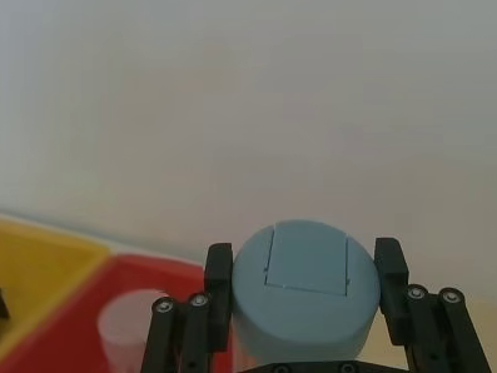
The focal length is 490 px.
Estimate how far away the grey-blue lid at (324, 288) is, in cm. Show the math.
Actual size: about 4.6 cm
Edge pixels: (234, 294), (378, 286)
Size in the image = sqrt((378 - 234)^2 + (294 - 286)^2) = 144 px
Depth = focal length * actual size / size in the image = 490 * 4.6 / 144 = 15.7 cm
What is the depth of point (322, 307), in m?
0.150
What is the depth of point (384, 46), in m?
0.361
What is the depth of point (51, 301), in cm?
35.6
